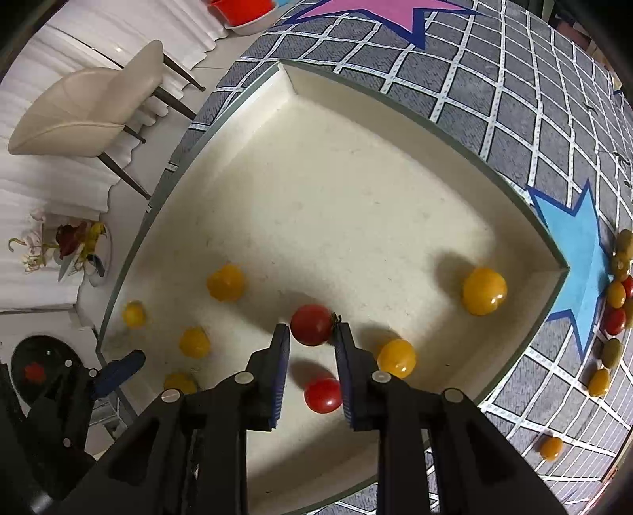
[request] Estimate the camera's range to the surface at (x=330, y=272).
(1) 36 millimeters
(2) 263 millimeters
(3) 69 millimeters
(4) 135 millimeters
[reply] (4)
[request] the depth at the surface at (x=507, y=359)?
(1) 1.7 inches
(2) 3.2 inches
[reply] (2)
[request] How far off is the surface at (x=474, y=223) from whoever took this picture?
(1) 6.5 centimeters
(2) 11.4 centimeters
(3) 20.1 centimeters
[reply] (2)
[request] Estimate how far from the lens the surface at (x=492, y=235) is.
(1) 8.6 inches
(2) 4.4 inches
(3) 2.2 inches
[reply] (2)
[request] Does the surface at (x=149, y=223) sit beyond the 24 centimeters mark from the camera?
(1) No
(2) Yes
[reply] (1)
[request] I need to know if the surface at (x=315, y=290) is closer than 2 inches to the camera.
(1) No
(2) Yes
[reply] (1)
